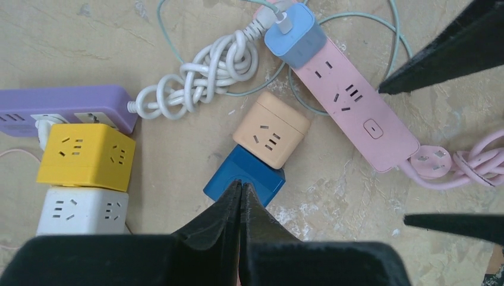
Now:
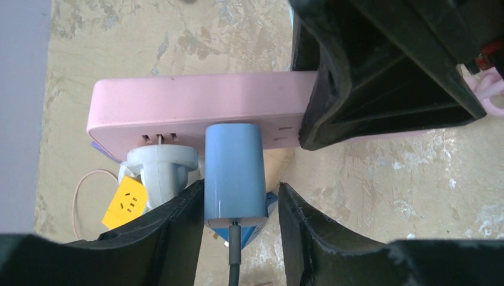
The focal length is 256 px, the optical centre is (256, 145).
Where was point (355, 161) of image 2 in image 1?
[363, 158]
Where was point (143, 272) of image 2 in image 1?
on the gripper
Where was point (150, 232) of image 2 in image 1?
on the gripper
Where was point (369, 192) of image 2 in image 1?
[370, 189]
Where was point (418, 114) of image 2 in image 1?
moved
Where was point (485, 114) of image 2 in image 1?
moved
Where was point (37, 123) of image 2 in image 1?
out of view
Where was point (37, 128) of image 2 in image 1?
out of view
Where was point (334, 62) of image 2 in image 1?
moved
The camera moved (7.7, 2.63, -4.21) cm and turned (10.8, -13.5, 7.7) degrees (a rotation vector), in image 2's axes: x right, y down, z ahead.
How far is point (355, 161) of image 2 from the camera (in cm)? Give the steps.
Match in image 1: (363, 158)
Lens distortion: small
With the camera's turn undone = (363, 158) rotated by (-10.8, 13.5, -7.7) degrees = (452, 191)
Disparity in x = 452 − 355 = 97 px
Pixels from centre = 452 − 256 = 196 px
Depth = (focal length × move right − pixels from centre × move ahead) ÷ disparity = (256 × 7.7 − 196 × (-4.21)) ÷ 97 = (1971.2 − (-825.16)) ÷ 97 = 2796.36 ÷ 97 = 28.8 cm
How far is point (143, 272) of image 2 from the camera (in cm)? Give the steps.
Match in image 1: it moves with the camera, so can't triangulate
Estimated depth ≈ 6.2 cm
